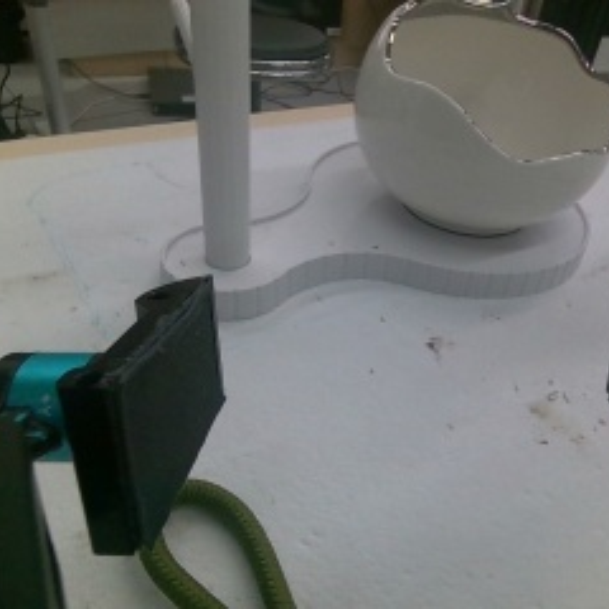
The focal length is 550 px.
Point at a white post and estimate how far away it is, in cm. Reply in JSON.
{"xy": [224, 130], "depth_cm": 20.7}
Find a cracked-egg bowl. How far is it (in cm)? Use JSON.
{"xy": [496, 120], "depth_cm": 33.5}
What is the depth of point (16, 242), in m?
0.256
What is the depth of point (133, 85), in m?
2.140
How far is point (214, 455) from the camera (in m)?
0.179
